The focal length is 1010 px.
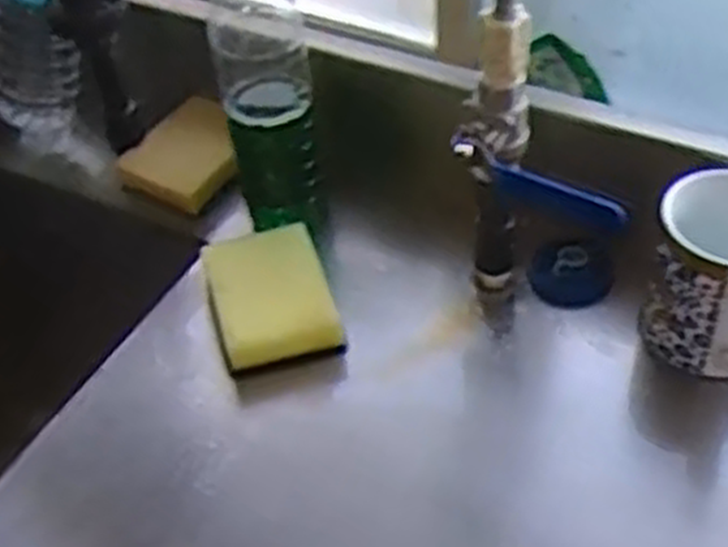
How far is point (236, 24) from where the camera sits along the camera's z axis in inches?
25.84

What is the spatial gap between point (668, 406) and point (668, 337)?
57 millimetres

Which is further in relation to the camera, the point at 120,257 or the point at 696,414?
the point at 120,257

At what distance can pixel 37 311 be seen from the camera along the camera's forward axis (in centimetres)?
125.8

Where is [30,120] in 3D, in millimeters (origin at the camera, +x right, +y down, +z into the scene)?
(-259, -118, 819)

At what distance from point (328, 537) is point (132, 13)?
39.2 cm

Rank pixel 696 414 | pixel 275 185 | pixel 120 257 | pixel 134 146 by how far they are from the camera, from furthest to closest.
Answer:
pixel 120 257, pixel 134 146, pixel 275 185, pixel 696 414

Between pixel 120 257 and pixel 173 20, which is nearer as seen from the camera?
pixel 173 20

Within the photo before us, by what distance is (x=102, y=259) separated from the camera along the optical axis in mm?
1302

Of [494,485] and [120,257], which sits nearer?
[494,485]

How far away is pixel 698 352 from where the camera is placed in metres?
0.610

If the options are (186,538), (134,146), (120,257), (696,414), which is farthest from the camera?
(120,257)

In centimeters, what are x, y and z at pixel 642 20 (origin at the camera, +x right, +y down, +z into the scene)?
(19.1, -17.3, 69.8)

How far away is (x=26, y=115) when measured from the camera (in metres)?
0.816

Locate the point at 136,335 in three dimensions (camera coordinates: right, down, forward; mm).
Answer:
(-152, 42, 687)

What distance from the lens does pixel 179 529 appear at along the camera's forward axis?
0.571 m

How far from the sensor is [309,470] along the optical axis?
608 millimetres

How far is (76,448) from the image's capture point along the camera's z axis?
0.611 meters

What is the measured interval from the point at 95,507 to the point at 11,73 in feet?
1.233

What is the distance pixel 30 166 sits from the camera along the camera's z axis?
2.793ft

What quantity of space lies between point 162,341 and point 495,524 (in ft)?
0.828

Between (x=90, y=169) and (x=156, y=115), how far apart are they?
0.092 m

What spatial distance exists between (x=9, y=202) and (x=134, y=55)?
18.44 inches
